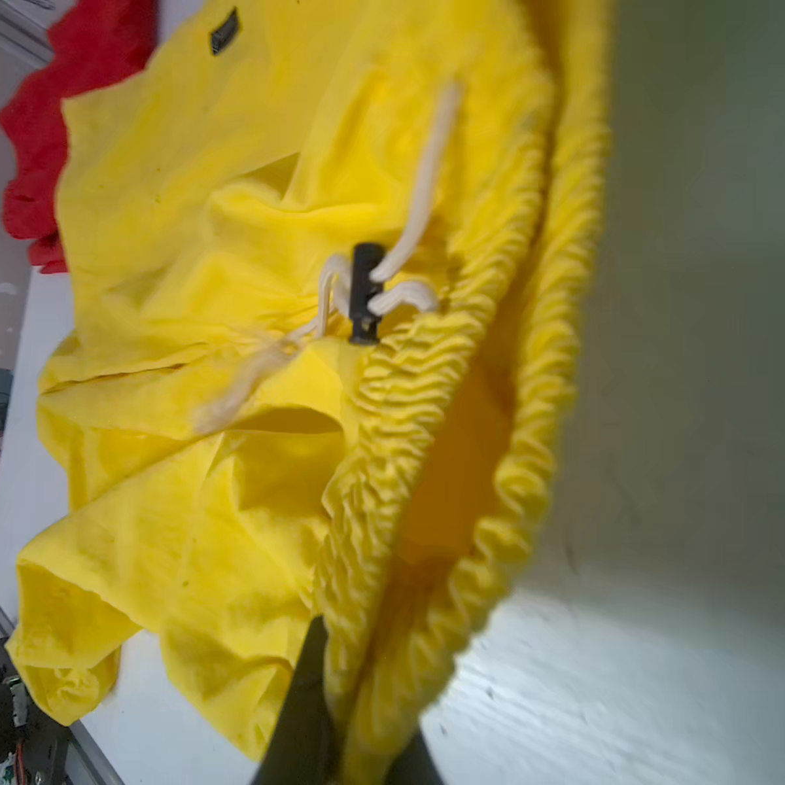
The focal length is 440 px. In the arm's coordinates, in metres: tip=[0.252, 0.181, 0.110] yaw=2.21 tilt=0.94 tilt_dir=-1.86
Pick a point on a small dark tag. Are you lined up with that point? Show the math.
Small dark tag: pixel (225, 34)
Going straight down, the gripper lands at: (506, 576)
Gap right in the image: about -0.128 m
Gap up in the image: about 0.289 m
Image right, in the arm's axes = (cos(yaw), sin(yaw)) = (cos(2.21), sin(2.21)) = (-0.597, 0.803)
Image up, in the arm's axes = (-sin(yaw), cos(yaw)) = (-0.803, -0.597)
Move = gap right * image right + gap up * image up = -0.128 * (-0.597, 0.803) + 0.289 * (-0.803, -0.597) = (-0.156, -0.275) m
Target = tip + move = (0.252, 0.181) + (-0.156, -0.275) = (0.096, -0.094) m
Length of the move = sqrt((-0.156)^2 + (-0.275)^2) = 0.316 m
Lined up (within 0.02 m)? 0.316 >= 0.02, so no
